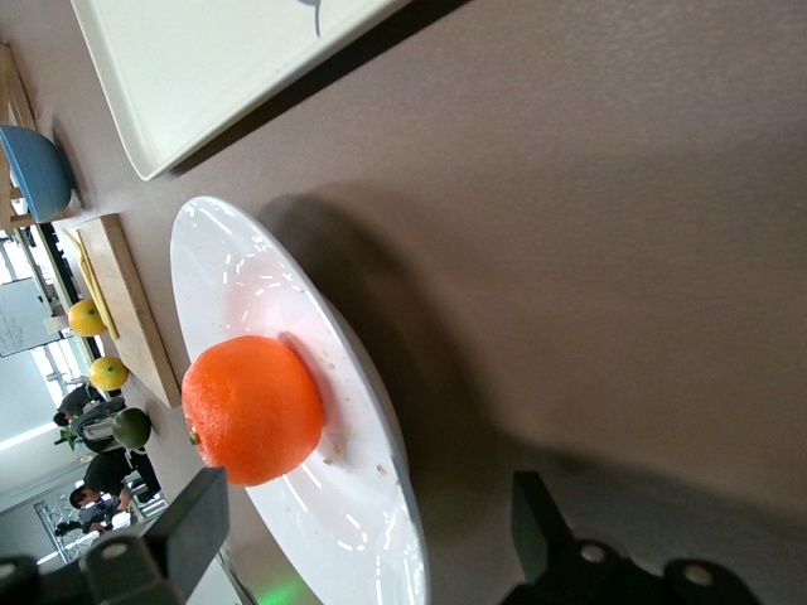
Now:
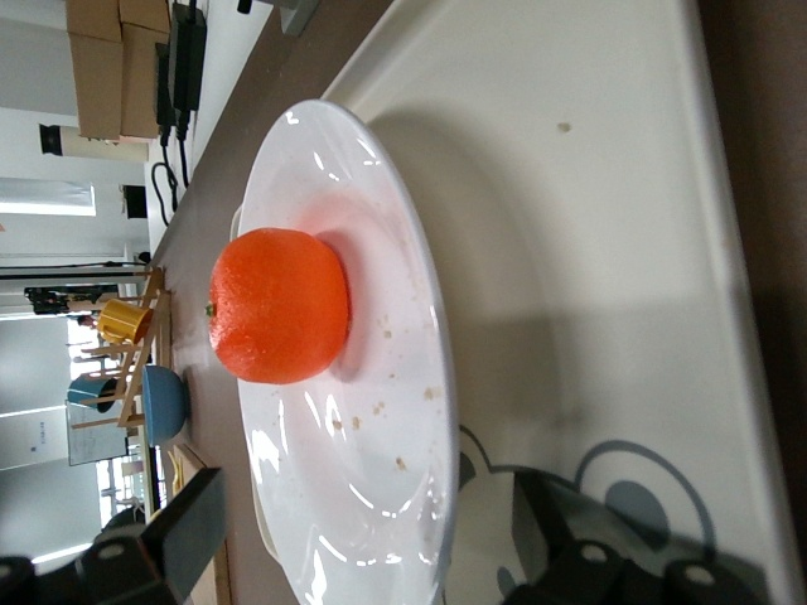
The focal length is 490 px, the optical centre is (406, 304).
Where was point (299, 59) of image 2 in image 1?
out of view
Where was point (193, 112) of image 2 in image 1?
out of view
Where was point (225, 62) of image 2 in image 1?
out of view
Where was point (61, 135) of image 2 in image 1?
out of view
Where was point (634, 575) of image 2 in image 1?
on the gripper
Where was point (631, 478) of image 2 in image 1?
out of view
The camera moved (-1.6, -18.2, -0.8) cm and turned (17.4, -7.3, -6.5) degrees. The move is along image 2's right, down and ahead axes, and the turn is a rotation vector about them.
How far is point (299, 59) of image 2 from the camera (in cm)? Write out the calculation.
Same point in image 1: out of view, so can't triangulate
Depth by eye ≈ 29.9 cm
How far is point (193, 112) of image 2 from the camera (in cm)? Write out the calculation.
Same point in image 1: out of view, so can't triangulate
Depth by eye ≈ 64.3 cm
